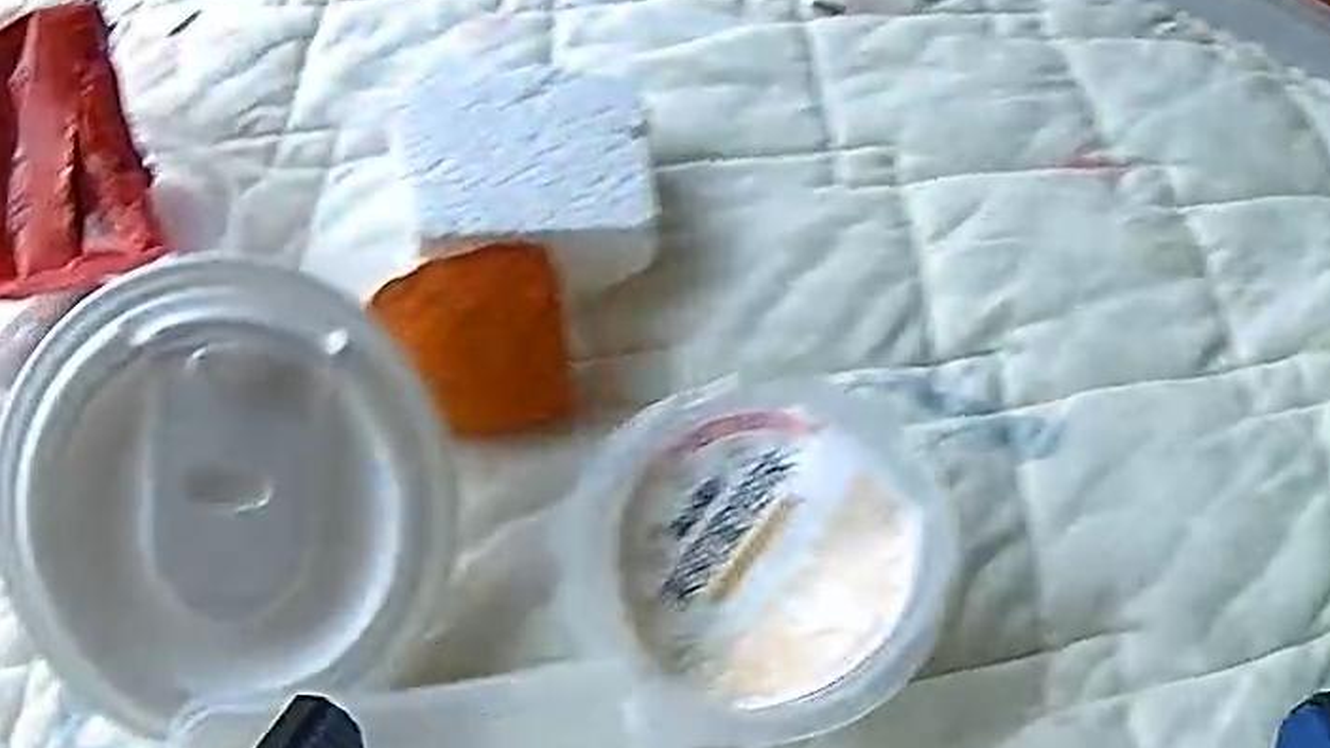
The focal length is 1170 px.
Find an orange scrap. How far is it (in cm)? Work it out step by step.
Location: (475, 339)
Endpoints: (459, 249), (487, 442)
Size in pixels = √((487 - 459)² + (442 - 249)²) = 195 px
Real size ≈ 4.2 cm
Depth = focal length × real size / size in pixels = 1170 × 4.2 / 195 = 25.2 cm
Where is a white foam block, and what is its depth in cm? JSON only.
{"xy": [532, 160], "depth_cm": 26.3}
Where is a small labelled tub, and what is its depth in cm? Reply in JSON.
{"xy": [769, 557], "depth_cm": 21.3}
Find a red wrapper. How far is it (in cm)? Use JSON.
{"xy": [31, 178], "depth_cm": 24.0}
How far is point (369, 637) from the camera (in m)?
0.197
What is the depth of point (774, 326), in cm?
27.2
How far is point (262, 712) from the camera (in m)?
0.184
